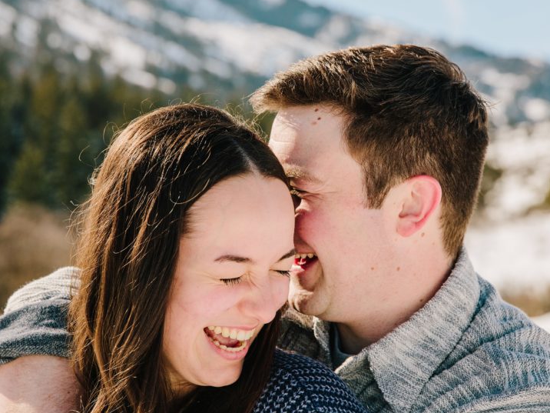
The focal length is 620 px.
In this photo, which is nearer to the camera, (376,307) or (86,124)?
(376,307)

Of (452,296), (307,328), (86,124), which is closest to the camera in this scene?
(452,296)

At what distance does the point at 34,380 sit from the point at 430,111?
1.60 meters

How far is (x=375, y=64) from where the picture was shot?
2.28 metres

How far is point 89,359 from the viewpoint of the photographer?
6.17ft

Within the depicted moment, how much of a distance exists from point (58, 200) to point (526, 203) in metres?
24.7

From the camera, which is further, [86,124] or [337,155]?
[86,124]

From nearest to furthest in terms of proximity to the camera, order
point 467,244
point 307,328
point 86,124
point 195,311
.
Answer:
1. point 195,311
2. point 307,328
3. point 467,244
4. point 86,124

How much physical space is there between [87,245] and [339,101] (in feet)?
3.36

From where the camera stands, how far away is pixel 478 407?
1.73 m

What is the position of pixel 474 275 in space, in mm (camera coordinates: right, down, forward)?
(731, 254, 2261)

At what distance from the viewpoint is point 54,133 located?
88.9ft

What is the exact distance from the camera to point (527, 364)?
5.80 feet

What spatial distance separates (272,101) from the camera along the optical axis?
2.43 m

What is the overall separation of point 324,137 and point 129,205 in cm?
81

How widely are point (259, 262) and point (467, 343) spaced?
759 mm

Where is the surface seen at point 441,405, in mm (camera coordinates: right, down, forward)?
(502, 600, 1856)

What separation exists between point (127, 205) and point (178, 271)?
0.79ft

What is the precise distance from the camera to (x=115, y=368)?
1789 mm

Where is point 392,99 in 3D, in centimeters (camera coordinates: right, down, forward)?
(43, -39, 225)

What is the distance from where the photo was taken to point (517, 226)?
60.6ft

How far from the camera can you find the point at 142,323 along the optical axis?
1.75 m

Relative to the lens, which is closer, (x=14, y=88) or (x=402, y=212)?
(x=402, y=212)
